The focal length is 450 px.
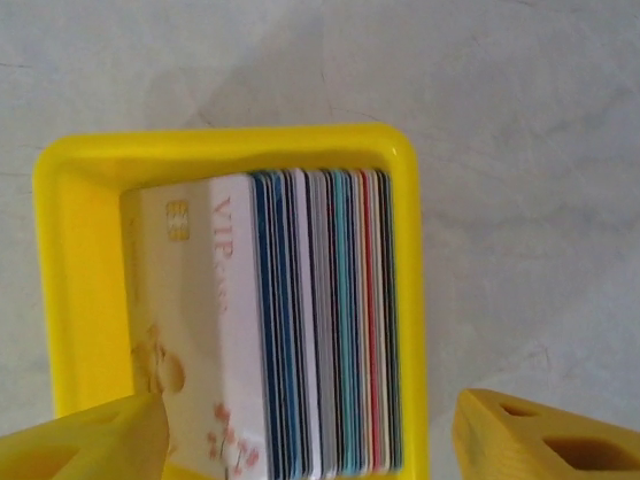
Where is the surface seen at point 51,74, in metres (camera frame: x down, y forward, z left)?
(-0.054, 0.142, 0.087)

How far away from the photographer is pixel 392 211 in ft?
0.388

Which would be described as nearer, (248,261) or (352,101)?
(248,261)

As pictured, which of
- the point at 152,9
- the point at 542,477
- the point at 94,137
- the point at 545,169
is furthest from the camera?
the point at 545,169

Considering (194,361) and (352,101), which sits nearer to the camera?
(194,361)

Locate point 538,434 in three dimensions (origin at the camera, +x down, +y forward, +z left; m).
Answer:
(0.031, 0.072, -0.034)

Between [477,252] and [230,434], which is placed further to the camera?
[477,252]

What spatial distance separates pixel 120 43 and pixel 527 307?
17.0cm

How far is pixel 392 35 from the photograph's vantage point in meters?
0.158

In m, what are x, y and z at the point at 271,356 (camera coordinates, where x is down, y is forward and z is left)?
(0.029, 0.112, 0.012)

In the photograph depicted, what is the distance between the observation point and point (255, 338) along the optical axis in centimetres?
11.2

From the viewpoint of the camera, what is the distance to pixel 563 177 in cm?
17.0

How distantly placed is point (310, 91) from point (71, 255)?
0.092 m

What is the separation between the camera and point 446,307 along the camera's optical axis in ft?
0.539

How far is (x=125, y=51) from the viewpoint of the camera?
145mm

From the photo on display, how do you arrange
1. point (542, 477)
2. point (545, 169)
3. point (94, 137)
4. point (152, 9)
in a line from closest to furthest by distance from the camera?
1. point (542, 477)
2. point (94, 137)
3. point (152, 9)
4. point (545, 169)

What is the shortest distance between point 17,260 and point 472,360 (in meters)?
0.161

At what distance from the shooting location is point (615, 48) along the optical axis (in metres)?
0.172

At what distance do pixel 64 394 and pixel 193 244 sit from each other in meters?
0.049

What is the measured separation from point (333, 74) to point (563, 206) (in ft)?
0.320

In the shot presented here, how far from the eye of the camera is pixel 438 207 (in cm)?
16.2

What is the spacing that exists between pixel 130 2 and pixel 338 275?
113 mm

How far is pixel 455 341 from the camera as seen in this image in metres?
0.165
